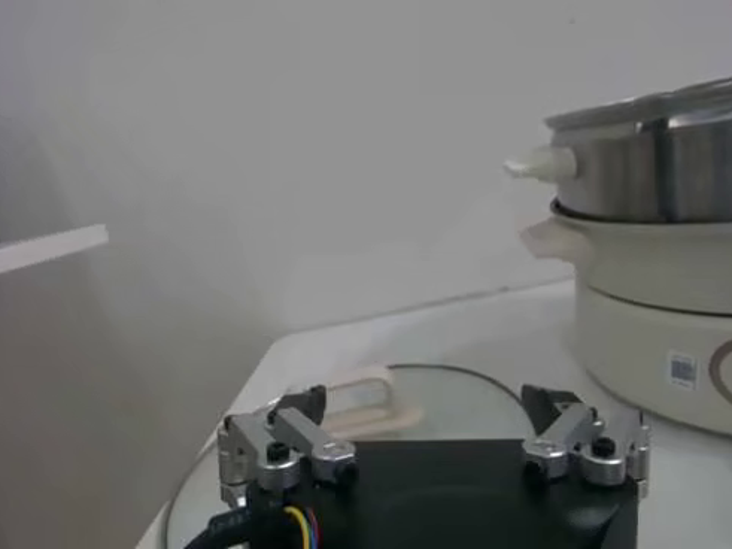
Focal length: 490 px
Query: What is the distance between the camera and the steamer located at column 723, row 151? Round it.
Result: 25 centimeters
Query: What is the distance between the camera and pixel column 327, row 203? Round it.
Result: 67 centimeters
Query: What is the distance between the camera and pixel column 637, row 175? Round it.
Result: 29 centimeters
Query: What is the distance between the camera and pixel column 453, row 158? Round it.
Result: 64 centimeters
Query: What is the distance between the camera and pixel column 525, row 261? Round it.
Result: 67 centimeters
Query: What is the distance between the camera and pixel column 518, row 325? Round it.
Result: 56 centimeters
